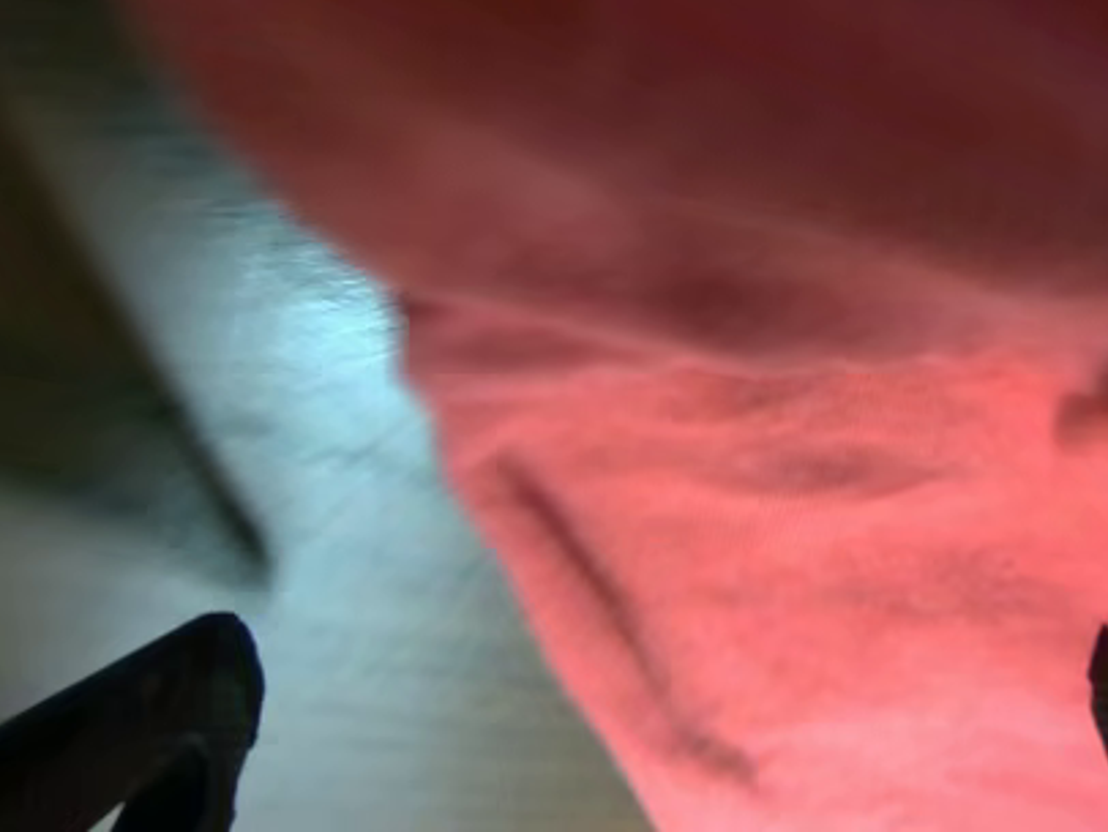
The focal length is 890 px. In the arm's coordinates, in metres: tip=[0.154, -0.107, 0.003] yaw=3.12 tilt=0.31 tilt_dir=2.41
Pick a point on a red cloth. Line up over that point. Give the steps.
Red cloth: pixel (934, 192)
Where the gripper would land: (639, 542)
Error right in the picture ≈ 0.030 m
Error up in the picture ≈ 0.045 m
Picture right, in the arm's axes = (cos(yaw), sin(yaw)) = (cos(3.12), sin(3.12)) = (-1.000, 0.022)
Picture up, in the arm's axes = (-sin(yaw), cos(yaw)) = (-0.022, -1.000)
Move = error right × picture right + error up × picture up = 0.030 × (-1.000, 0.022) + 0.045 × (-0.022, -1.000) = (-0.031, -0.044) m
Goal = tip + move = (0.154, -0.107) + (-0.031, -0.044) = (0.123, -0.151) m
Length of the move = √((-0.031)² + (-0.044)²) = 0.054 m
Lined up before the move (within 0.02 m)? 0.054 ≥ 0.02, so no
